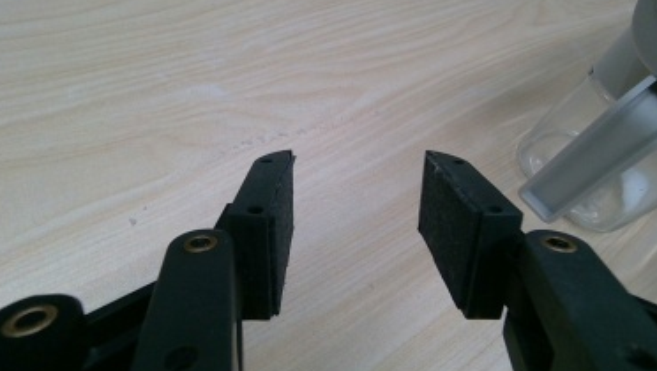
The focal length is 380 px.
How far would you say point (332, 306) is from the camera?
166mm

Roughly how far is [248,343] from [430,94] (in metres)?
0.189

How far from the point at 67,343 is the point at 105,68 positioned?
0.670ft

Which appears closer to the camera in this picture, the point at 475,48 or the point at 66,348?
the point at 66,348

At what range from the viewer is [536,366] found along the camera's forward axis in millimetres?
66

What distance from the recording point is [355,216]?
0.632 feet

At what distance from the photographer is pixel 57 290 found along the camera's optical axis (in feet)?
0.491

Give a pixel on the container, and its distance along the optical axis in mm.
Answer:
(613,149), 150 mm

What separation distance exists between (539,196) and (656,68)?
2.64 inches

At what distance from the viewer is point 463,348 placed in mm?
166

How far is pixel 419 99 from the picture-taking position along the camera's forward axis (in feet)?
0.819

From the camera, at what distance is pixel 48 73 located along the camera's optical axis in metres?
0.206

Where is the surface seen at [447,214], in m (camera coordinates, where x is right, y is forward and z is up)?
(0.030, 0.095, -0.007)

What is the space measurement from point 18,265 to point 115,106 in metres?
0.089

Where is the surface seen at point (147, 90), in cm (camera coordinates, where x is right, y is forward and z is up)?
(-10.0, 21.2, 5.2)

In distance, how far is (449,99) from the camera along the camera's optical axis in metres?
0.255

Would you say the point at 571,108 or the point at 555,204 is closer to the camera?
the point at 555,204

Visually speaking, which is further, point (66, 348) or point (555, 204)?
point (555, 204)
